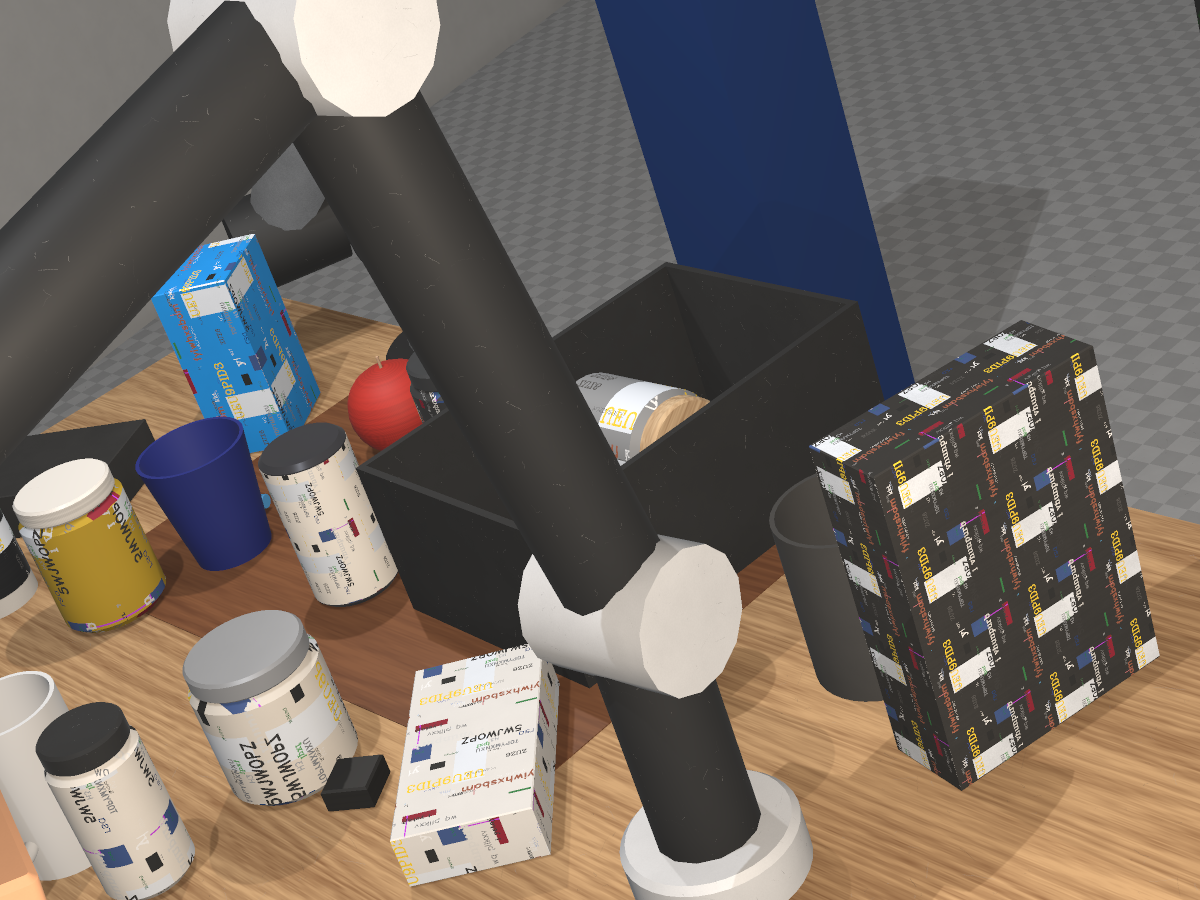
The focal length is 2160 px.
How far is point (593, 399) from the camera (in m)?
1.48
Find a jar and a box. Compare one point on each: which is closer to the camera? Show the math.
Jar: pixel (89, 546), depth ≈ 160.2 cm
Box: pixel (989, 549), depth ≈ 115.0 cm
Comparison: 115.0 < 160.2
Answer: box
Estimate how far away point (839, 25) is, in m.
4.91
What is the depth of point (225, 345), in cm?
178.1
